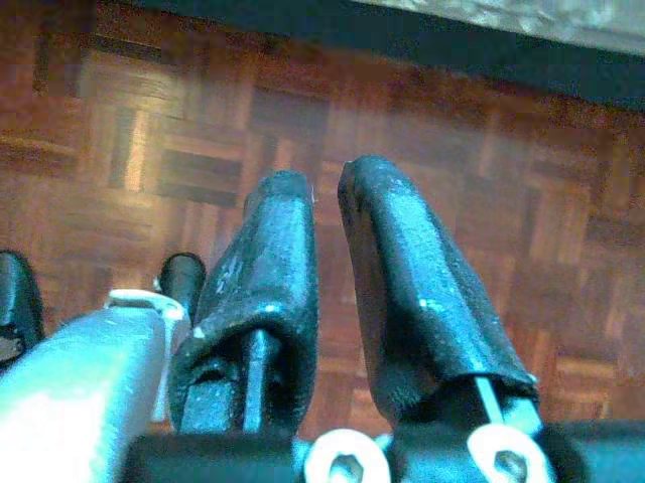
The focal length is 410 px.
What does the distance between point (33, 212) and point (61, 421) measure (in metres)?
0.62

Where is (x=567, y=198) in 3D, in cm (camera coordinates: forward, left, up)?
(78.3, -48.0, 7.9)

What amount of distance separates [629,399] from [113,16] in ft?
3.92

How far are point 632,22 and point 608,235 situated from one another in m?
0.46

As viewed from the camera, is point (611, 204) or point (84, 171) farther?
point (611, 204)

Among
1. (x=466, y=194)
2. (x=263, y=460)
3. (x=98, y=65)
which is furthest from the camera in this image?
(x=466, y=194)

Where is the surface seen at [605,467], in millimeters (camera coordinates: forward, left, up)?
(47, -33, -27)

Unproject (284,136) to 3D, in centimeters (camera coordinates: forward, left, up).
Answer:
(68.4, 6.2, 17.4)

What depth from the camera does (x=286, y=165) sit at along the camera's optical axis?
0.69m

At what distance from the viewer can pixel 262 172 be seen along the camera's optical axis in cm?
68.3

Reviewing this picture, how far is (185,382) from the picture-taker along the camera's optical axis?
0.209 ft

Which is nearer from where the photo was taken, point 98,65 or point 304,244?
point 304,244

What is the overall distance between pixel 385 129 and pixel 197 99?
32.2 centimetres

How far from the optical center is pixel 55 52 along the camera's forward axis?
24.49 inches

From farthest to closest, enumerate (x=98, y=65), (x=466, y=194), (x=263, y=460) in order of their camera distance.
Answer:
(x=466, y=194) > (x=98, y=65) > (x=263, y=460)

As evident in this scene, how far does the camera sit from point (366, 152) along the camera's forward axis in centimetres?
71.1

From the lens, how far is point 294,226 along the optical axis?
0.07 m

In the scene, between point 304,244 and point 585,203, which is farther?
point 585,203

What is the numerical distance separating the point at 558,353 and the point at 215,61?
84.6cm

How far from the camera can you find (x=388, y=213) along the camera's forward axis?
0.222 feet

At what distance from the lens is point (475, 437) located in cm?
5.4

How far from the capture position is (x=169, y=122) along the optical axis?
2.145ft

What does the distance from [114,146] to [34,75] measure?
0.15 m
